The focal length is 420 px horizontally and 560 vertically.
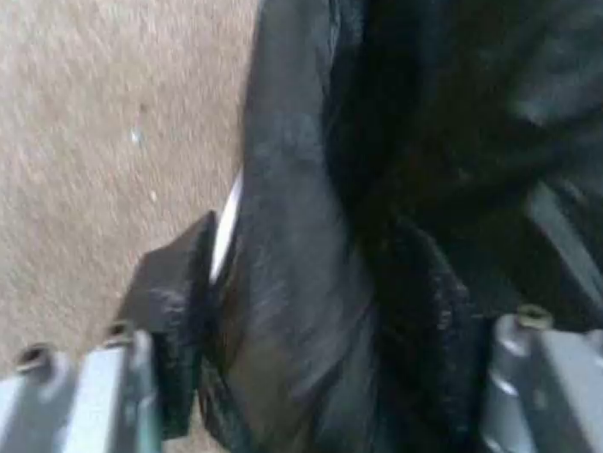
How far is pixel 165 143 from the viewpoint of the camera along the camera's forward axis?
13.65 inches

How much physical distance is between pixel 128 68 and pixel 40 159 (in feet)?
0.300

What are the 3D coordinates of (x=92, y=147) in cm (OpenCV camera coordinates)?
(-16.9, -4.8, 32.3)

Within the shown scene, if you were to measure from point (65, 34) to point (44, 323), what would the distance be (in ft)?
0.585

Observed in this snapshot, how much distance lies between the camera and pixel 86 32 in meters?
0.337

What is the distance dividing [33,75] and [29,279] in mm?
124

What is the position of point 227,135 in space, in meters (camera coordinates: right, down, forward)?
(-0.067, -0.061, 0.368)

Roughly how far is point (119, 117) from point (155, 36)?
0.068 m

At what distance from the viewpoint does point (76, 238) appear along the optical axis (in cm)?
30.7

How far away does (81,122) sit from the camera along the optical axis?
0.323 m

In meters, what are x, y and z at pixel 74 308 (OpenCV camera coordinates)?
(-0.169, 0.046, 0.299)

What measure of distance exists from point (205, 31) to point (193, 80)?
4.1 cm

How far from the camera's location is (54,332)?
0.955 ft

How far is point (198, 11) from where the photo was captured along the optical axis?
0.379m

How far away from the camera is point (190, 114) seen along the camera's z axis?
1.178 ft

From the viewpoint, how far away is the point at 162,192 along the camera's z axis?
339 mm

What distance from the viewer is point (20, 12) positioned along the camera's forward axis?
0.320m
